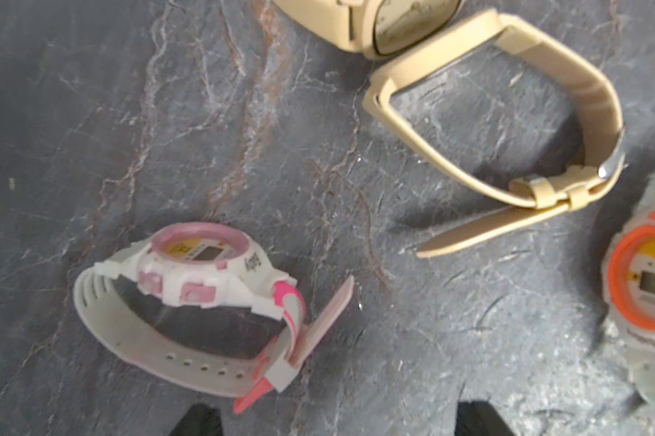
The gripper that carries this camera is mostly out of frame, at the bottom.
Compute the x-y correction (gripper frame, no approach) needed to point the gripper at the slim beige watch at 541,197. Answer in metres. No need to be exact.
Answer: 0.06 metres right, then 0.03 metres up
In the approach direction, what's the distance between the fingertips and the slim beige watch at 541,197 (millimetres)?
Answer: 41 millimetres
